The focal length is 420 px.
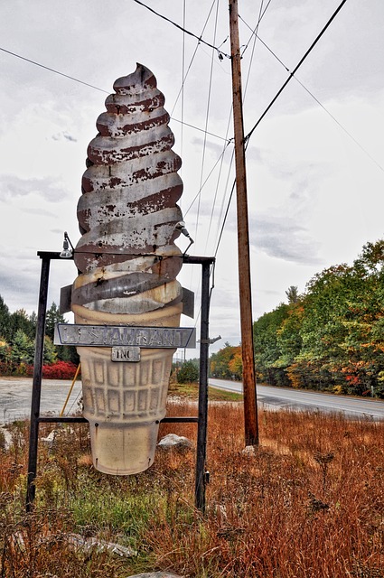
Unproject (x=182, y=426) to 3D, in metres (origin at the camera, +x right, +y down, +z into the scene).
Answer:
(-0.23, 3.23, 9.80)

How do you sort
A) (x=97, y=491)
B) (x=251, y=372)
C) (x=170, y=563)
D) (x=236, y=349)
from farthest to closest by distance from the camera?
(x=236, y=349) > (x=251, y=372) > (x=97, y=491) > (x=170, y=563)

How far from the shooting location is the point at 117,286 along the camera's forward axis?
3891mm

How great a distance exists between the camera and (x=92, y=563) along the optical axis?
9.12ft

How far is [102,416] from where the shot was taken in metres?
3.84

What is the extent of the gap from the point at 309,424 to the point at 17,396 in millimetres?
15821

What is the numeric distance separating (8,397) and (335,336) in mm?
20744

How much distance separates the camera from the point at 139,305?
3.90 m

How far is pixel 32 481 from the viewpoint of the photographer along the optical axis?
12.6ft

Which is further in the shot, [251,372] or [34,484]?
[251,372]

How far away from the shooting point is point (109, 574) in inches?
96.4

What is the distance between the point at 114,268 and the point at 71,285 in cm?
52

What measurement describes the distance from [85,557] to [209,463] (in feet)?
10.9

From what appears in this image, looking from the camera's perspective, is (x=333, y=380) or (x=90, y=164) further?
(x=333, y=380)

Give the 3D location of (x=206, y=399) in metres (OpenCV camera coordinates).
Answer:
(0.14, 1.10, 4.14)

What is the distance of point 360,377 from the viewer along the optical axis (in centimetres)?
2892

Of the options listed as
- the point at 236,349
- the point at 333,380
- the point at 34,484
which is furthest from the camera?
the point at 236,349

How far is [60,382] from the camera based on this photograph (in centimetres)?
3516

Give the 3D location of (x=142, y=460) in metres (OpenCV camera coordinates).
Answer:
(-0.47, 1.61, 3.92)

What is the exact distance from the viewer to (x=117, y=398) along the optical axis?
12.5 ft

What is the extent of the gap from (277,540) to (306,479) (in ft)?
7.57

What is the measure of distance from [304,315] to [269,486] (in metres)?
33.8

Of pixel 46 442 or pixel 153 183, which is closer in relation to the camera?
pixel 153 183
